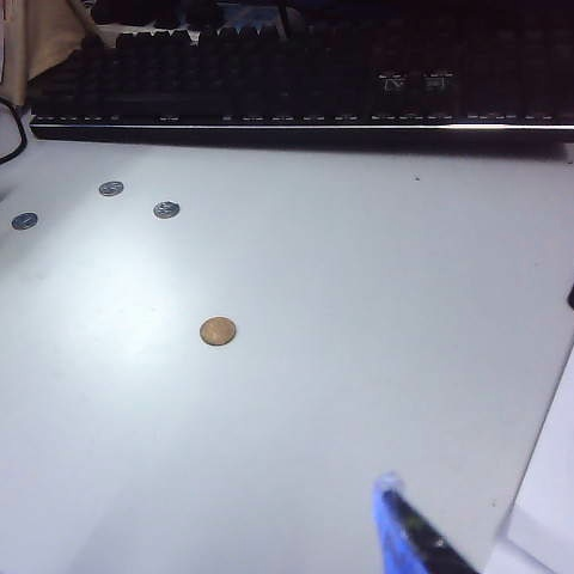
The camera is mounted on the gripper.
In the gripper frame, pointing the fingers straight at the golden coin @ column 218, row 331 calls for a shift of 0.006 meters to the right and 0.098 meters down.
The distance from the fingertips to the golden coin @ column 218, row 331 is 0.206 meters.
